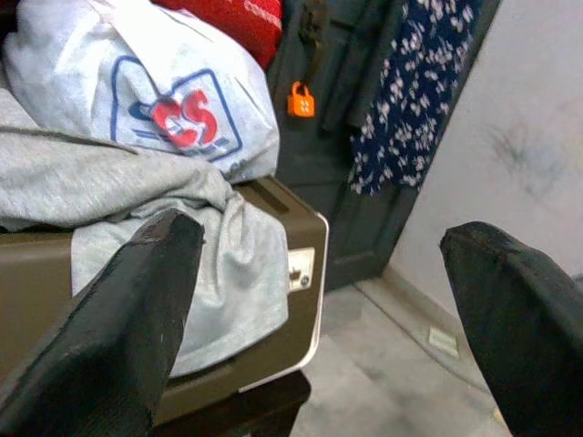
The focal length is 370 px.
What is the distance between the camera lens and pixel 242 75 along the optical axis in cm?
49.1

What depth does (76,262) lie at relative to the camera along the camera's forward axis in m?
0.298

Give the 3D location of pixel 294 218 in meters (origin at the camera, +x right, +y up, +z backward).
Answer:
(0.003, -0.006, -0.454)

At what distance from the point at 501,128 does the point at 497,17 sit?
35.7cm

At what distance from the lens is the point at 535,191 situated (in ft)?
3.742

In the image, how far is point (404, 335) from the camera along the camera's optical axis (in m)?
1.306

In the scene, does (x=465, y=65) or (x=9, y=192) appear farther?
(x=465, y=65)

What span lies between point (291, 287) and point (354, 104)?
2.126 ft

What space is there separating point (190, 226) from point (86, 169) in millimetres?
277

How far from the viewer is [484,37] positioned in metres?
1.212

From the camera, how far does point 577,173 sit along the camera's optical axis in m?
1.060

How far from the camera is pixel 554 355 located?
0.201 ft

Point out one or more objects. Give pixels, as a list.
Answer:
- dark cloth [414, 86]

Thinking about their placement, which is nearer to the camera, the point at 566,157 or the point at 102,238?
the point at 102,238

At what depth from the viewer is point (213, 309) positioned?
1.071 feet

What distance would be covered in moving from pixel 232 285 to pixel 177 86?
8.96 inches

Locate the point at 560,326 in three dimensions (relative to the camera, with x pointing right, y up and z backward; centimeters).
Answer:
(4.4, -1.8, -6.0)
